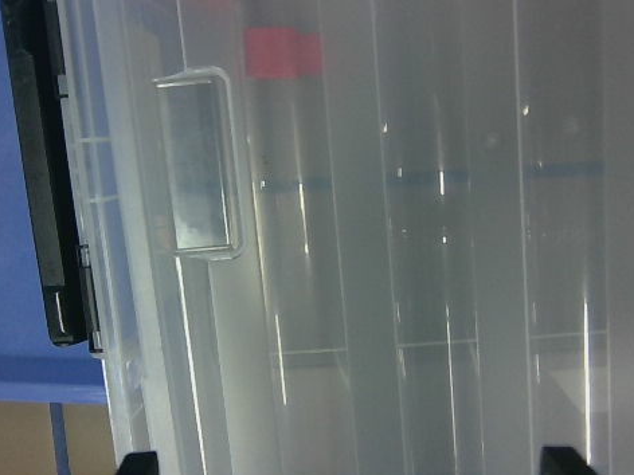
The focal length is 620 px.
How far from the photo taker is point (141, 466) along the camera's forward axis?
0.445 feet

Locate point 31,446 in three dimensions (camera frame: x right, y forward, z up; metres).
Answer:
(-0.230, 0.495, -0.169)

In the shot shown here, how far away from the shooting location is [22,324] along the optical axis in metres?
0.47

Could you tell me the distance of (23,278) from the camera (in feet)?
1.54

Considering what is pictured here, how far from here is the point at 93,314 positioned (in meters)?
0.30

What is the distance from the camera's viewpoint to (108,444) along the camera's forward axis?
49.5cm

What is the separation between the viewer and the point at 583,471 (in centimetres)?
13.2

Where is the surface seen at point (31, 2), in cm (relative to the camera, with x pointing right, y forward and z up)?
(-13.7, 29.4, 11.3)

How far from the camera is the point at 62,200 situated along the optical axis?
31.0cm

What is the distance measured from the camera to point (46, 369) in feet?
1.55

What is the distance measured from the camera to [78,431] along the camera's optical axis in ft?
1.62
